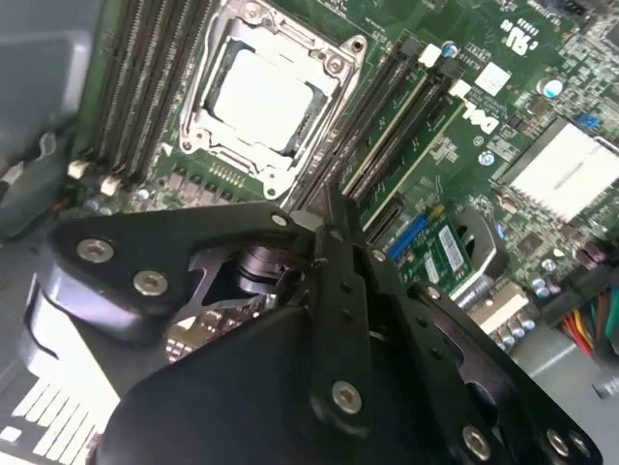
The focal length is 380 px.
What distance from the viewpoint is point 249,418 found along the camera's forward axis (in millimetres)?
62

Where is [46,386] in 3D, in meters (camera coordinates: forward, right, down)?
(0.198, -0.137, 0.082)

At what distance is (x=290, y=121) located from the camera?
0.204 meters

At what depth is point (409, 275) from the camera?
0.213 meters

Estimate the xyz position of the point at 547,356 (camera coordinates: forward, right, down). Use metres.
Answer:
(0.251, 0.159, 0.084)

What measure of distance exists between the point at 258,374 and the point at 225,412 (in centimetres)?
1.0

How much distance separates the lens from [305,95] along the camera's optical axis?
0.196 meters

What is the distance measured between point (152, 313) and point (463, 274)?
0.463 feet

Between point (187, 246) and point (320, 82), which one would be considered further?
point (320, 82)

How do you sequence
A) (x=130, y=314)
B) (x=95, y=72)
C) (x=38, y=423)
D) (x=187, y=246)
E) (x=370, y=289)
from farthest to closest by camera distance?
(x=95, y=72)
(x=38, y=423)
(x=370, y=289)
(x=187, y=246)
(x=130, y=314)

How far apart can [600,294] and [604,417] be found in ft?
0.218

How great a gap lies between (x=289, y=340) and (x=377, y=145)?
151 mm

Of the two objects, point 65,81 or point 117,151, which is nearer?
point 65,81

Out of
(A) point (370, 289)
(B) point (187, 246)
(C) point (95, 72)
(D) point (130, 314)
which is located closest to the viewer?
(D) point (130, 314)

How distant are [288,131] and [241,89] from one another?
0.106 ft

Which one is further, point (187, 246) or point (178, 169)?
point (178, 169)

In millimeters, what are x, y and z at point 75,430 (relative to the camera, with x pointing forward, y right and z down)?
(187, -115, 99)

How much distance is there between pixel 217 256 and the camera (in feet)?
0.329

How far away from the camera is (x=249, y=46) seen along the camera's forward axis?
186mm

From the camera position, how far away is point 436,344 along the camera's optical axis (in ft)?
0.296

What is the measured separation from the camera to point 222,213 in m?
0.108

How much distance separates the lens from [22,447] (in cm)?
17.0

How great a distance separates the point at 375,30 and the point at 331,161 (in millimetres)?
69
